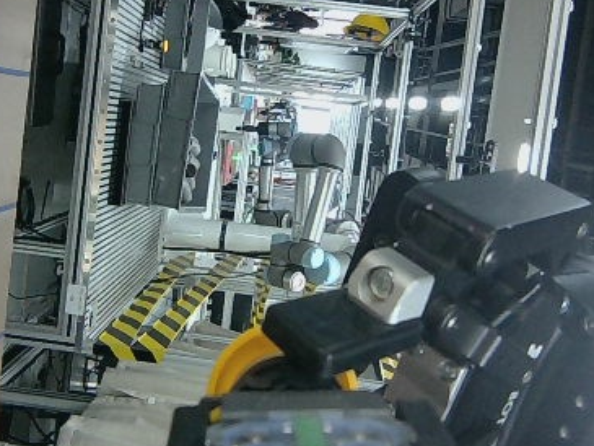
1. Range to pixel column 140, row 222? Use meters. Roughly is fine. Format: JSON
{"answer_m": 2.7}
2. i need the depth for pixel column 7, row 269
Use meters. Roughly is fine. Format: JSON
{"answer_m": 1.4}
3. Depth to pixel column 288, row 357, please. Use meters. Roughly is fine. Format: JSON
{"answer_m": 0.2}
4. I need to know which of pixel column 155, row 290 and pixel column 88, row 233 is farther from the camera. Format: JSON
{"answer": "pixel column 155, row 290"}
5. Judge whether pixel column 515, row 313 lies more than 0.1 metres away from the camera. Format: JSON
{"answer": true}
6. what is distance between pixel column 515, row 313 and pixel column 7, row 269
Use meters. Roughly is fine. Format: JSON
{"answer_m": 1.3}
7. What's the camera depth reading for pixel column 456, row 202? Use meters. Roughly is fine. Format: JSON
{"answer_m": 0.2}
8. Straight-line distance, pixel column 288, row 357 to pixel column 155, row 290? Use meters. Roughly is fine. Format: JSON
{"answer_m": 2.7}
